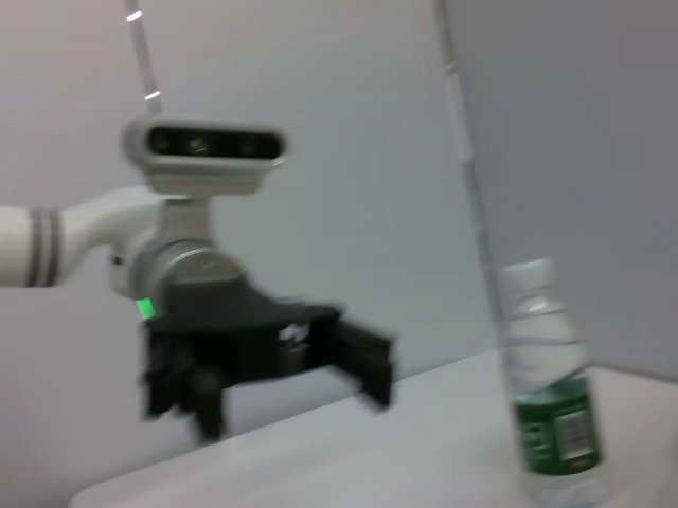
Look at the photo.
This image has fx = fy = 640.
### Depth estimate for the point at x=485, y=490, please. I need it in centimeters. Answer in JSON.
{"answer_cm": 52.3}

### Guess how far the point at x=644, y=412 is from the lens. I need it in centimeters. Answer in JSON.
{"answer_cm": 60.4}

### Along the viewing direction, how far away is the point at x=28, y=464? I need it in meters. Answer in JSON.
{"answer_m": 0.743}

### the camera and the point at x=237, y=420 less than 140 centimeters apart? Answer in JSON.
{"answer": true}

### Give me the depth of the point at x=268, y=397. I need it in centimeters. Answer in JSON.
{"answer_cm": 84.8}

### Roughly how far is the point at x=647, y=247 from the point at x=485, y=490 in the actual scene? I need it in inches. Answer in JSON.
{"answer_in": 11.9}

